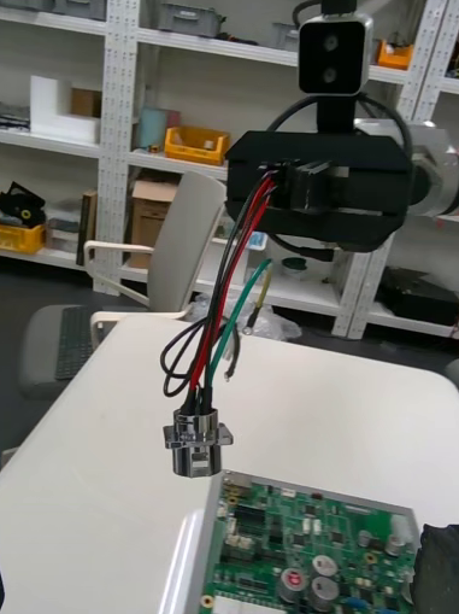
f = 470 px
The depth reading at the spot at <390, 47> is 2.3 m.
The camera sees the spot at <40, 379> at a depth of 1.2 m.
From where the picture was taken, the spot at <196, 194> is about 1.3 m away.
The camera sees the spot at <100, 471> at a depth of 0.6 m.
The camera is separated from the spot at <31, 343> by 1.4 m.
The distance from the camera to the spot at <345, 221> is 0.3 m.
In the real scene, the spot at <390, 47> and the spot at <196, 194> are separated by 1.6 m, point to point.
